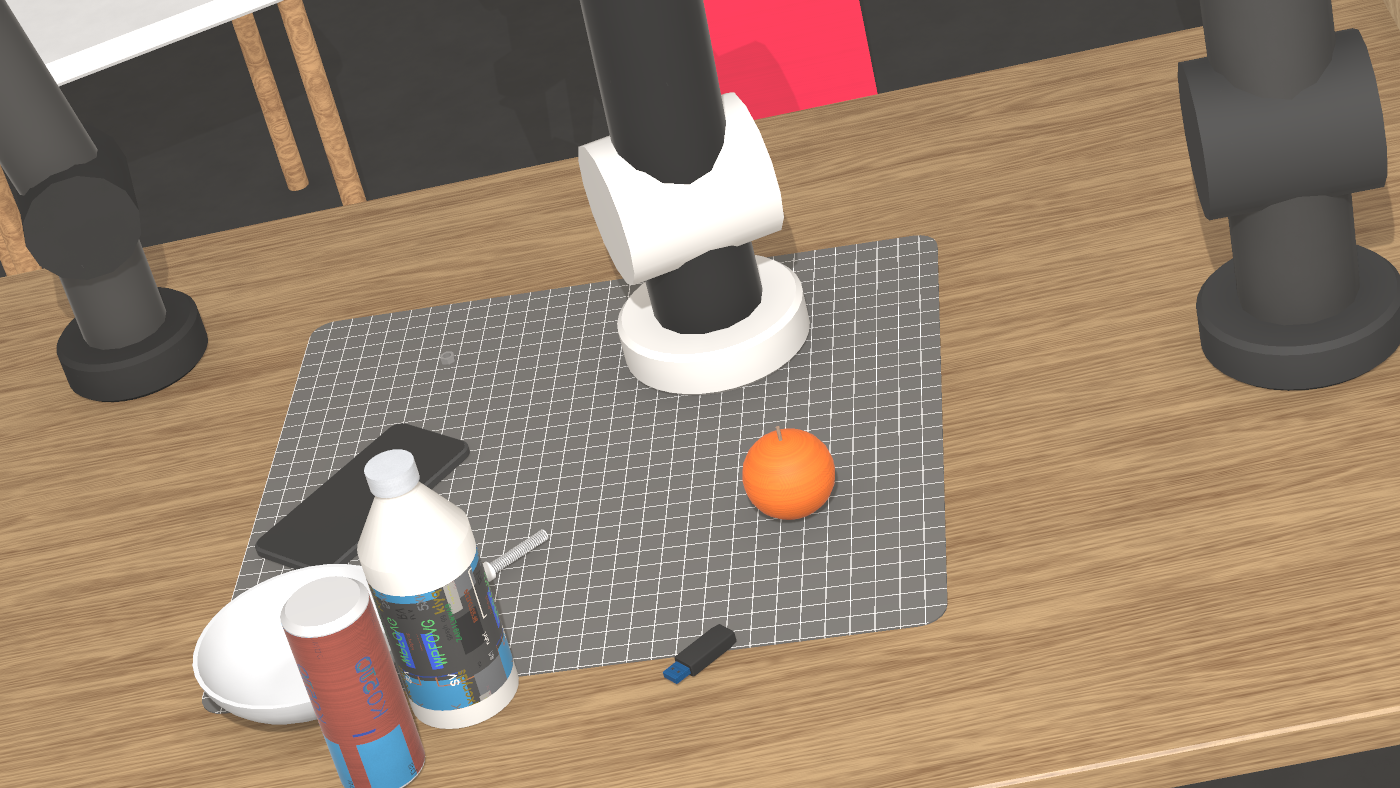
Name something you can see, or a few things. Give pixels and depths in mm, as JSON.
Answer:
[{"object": "bolt", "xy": [514, 554], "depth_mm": 1840}, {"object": "plug", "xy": [700, 653], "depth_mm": 1715}]

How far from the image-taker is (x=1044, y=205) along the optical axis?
6.797ft

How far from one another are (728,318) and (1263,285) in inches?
14.59

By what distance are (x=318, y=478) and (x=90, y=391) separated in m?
0.243

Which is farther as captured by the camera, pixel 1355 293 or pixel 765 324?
pixel 765 324

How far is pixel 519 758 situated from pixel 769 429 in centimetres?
33.3

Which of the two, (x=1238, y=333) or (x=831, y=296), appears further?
(x=831, y=296)

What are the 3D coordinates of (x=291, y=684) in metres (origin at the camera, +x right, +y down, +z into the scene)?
(-0.258, 0.184, 1.783)

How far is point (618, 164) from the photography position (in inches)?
74.35

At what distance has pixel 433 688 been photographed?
170.3cm

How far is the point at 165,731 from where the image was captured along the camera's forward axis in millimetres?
1779

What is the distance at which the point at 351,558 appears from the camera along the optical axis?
1884 mm

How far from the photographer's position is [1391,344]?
1825mm

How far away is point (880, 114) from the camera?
2.233 meters

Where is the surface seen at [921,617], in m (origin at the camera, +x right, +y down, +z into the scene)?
(0.135, 0.136, 1.715)

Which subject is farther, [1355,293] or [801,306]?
[801,306]

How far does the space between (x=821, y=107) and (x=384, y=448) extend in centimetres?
50.6

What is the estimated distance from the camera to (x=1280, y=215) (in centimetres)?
177.8
